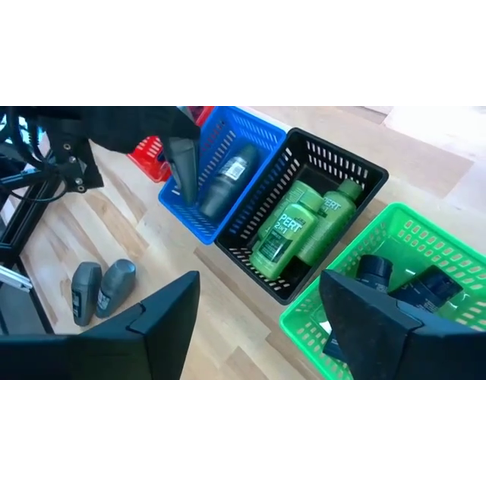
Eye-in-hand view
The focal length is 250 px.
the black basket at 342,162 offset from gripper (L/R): 9 cm right.
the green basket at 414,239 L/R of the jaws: Right.
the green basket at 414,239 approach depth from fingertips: 12 cm.
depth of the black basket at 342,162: 25 cm.
